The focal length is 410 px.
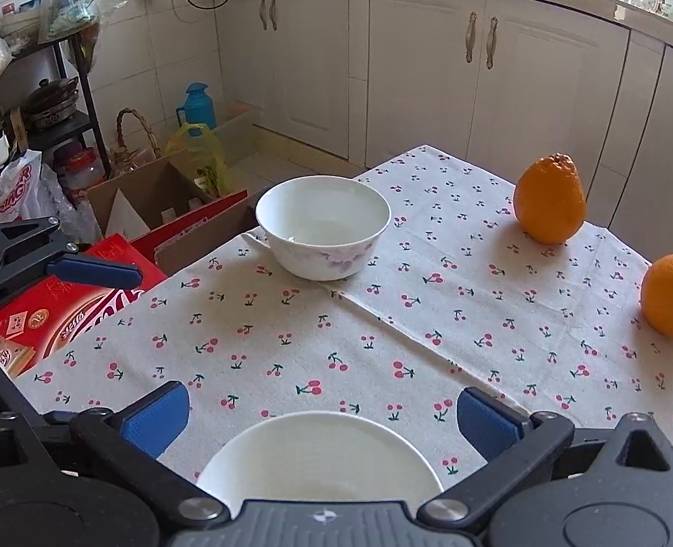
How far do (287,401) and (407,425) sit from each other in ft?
0.269

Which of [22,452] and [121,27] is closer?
[22,452]

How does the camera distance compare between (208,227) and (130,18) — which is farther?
(130,18)

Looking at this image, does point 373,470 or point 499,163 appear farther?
point 499,163

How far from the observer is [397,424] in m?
0.260

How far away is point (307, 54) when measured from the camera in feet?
4.412

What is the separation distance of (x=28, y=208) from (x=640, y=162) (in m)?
1.578

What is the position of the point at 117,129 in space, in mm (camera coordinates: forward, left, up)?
(1432, 865, 583)

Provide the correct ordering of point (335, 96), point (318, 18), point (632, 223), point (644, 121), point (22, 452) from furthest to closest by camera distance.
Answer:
1. point (335, 96)
2. point (318, 18)
3. point (632, 223)
4. point (644, 121)
5. point (22, 452)

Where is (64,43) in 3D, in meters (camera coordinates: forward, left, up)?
(1.118, 0.981, 0.860)

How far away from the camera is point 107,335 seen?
0.308 m

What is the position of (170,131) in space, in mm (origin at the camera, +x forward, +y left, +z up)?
(1671, 726, 635)

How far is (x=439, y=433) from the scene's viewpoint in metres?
0.255

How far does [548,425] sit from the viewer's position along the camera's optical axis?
8.4 centimetres

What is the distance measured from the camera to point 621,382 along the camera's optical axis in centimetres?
27.7

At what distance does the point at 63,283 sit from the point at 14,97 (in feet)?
3.679

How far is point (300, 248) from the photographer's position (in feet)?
1.015

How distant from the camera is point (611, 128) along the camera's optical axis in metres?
0.789

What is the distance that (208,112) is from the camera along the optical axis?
1552 mm

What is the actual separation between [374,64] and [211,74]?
87.8cm

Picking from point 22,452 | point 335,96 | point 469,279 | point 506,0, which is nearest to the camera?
point 22,452

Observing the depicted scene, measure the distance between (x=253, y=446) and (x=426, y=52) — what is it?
3.786ft

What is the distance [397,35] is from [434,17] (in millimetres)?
139
